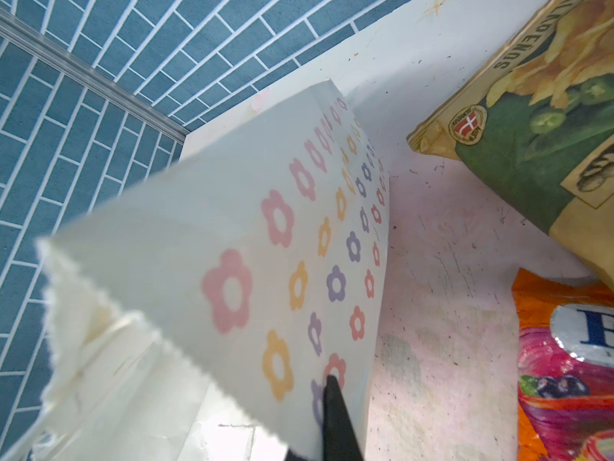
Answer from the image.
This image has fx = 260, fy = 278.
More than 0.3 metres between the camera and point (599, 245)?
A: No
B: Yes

A

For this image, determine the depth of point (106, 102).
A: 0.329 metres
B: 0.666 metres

B

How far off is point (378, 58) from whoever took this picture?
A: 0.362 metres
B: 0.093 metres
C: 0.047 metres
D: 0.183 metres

A

